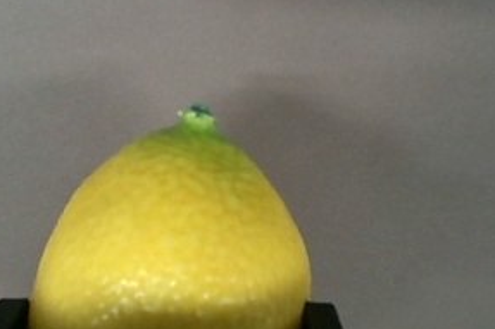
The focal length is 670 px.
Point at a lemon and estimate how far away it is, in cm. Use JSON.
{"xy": [169, 297], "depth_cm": 12.9}
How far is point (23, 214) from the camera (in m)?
0.228
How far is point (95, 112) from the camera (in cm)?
21.6
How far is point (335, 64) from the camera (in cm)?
20.7
